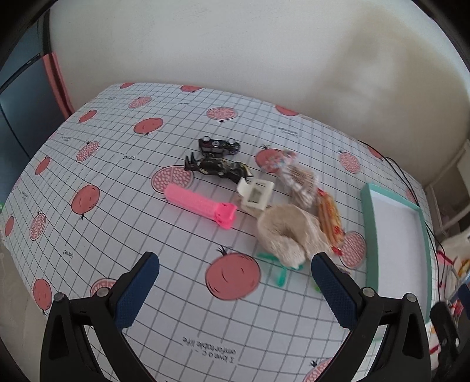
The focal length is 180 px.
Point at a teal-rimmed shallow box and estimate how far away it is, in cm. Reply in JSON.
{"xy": [370, 235], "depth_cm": 24.7}
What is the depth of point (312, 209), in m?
0.271
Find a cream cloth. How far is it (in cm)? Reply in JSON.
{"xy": [289, 232], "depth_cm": 22.0}
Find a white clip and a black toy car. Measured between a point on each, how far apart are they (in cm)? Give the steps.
White clip: pixel (256, 194), depth: about 26.0 cm
Black toy car: pixel (219, 145), depth: about 30.0 cm
Difference in the image plane: about 10.3 cm
Depth difference = 30.0 - 26.0 = 4.0 cm
Total distance = sqrt(difference in the image plane^2 + depth difference^2) = sqrt(10.3^2 + 4.0^2) = 11.0 cm
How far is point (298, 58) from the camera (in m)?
0.356
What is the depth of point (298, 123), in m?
0.411
